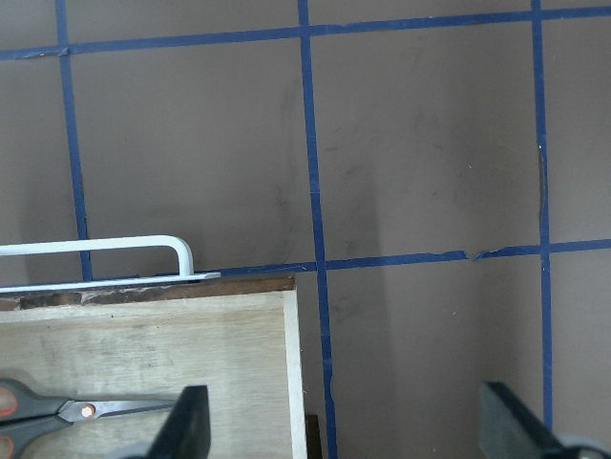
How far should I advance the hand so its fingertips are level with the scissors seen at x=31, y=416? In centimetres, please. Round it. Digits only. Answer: 18
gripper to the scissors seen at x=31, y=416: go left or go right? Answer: left
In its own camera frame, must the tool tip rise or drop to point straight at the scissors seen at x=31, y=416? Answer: down
